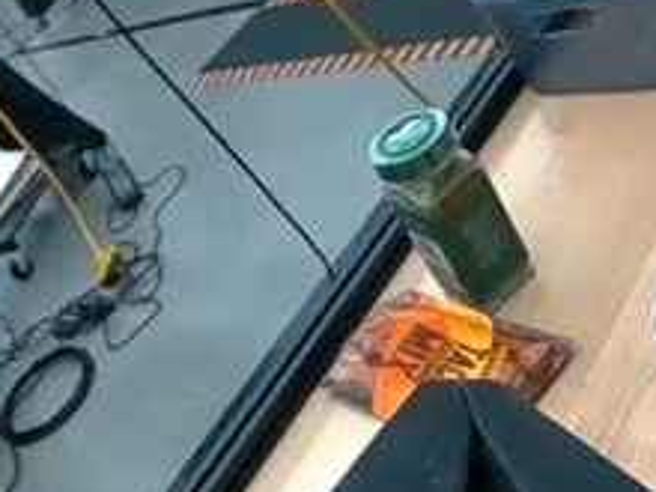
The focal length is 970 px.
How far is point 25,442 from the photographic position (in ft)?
7.874

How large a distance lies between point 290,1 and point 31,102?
44.50 inches

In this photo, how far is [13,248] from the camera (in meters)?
3.135

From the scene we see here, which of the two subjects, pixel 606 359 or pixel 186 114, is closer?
pixel 606 359

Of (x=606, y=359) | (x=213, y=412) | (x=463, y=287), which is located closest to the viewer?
(x=606, y=359)

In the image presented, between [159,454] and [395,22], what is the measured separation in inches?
67.19

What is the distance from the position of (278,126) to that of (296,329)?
2491 mm

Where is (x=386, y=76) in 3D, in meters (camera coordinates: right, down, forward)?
(0.176, -0.509, 2.915)

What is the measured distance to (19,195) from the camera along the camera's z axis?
3330 mm

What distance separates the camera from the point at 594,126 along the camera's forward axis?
1.987 ft

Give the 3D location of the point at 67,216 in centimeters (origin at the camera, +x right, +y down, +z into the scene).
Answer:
(-89.5, -10.2, 335.8)

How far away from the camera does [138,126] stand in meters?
3.639

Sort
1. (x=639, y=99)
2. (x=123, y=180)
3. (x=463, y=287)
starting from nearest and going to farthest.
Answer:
(x=463, y=287) → (x=639, y=99) → (x=123, y=180)

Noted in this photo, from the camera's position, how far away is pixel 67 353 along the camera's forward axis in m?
2.629

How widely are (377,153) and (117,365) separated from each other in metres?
2.075

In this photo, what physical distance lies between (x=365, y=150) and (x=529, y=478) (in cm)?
256.8

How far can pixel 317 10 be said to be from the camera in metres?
3.629

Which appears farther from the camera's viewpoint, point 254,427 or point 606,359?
point 254,427

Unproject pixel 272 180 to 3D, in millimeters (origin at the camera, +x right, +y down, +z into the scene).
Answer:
(-156, -187, 2791)

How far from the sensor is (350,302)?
0.581m

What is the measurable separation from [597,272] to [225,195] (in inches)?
95.08

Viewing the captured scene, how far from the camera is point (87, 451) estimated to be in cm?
224.3
